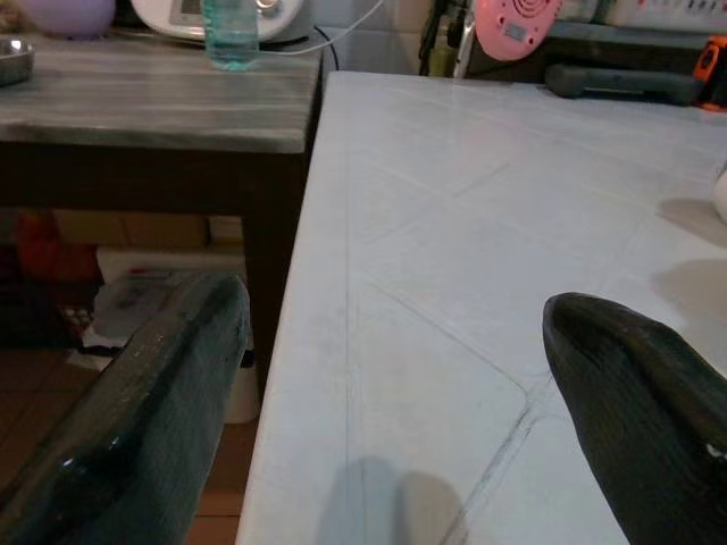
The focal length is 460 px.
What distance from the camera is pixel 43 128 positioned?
0.392m

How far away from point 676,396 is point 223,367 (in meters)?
0.074

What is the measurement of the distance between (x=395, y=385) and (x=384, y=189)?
0.184 meters

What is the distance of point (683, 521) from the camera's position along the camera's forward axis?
0.062m

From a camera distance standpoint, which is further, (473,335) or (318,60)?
(318,60)

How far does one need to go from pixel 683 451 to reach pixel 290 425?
0.382ft

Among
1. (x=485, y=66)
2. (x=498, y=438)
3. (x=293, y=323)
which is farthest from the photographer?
(x=485, y=66)

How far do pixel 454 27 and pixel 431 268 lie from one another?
0.589 metres

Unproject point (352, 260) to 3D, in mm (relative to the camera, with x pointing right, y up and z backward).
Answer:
(-7, 5, -241)

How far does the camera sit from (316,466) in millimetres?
140

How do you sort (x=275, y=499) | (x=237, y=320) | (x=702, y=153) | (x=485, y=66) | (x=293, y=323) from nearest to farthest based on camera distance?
(x=237, y=320)
(x=275, y=499)
(x=293, y=323)
(x=702, y=153)
(x=485, y=66)

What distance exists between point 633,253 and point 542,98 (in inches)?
16.85

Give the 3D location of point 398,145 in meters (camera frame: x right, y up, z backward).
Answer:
(0.028, 0.111, -0.409)

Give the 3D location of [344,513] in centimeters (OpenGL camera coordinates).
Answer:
(-0.6, -6.8, -12.9)

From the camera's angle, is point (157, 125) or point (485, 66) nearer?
point (157, 125)

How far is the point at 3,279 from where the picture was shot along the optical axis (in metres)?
1.030

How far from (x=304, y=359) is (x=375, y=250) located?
91 millimetres

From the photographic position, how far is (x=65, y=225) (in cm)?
96.3

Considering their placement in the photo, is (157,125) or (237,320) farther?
(157,125)

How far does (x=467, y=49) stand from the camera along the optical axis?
683 millimetres

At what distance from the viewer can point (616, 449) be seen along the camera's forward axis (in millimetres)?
75

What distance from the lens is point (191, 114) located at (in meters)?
0.437

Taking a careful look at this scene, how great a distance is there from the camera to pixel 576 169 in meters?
0.386
